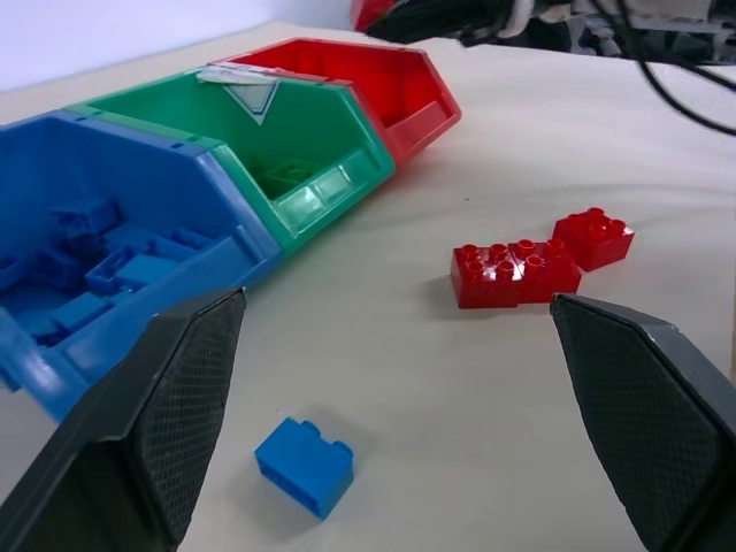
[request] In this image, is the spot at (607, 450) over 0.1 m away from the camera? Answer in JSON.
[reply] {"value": false}
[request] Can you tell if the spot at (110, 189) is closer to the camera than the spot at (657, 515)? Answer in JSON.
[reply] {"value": false}
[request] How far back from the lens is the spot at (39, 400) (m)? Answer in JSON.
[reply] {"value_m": 0.158}
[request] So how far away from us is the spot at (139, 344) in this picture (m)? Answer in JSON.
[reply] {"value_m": 0.070}
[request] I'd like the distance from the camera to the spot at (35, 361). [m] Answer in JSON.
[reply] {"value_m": 0.159}
